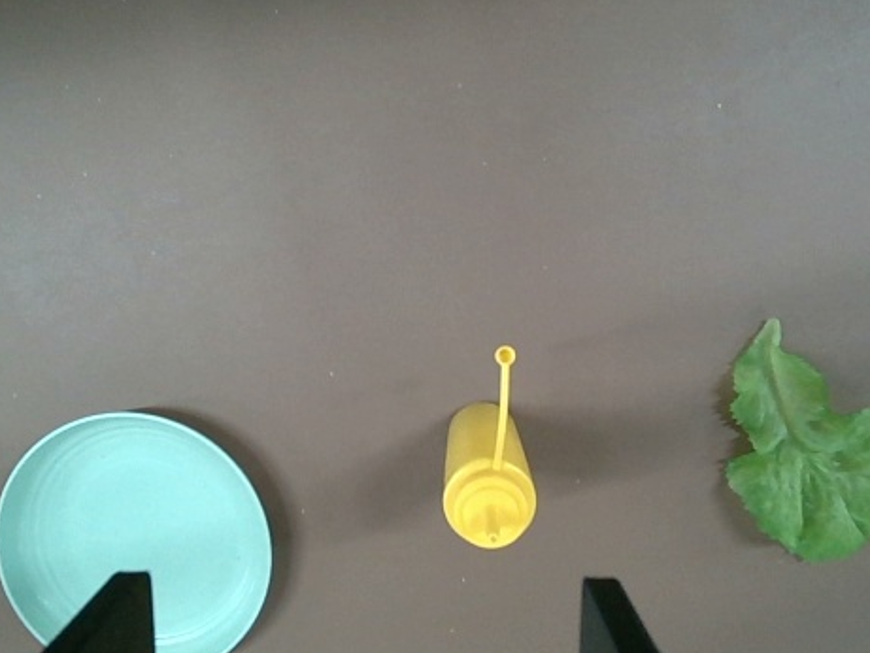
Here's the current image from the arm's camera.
(1) Would a hand coming straight in from the left edge of the frame pass the yellow squeeze bottle near <489, 485>'s horizontal position before reaching the lettuce leaf's?
Solution: yes
(2) If something were placed exactly halfway between the yellow squeeze bottle near <489, 485> and the lettuce leaf, would it appear to the left of the yellow squeeze bottle near <489, 485>?
Solution: no
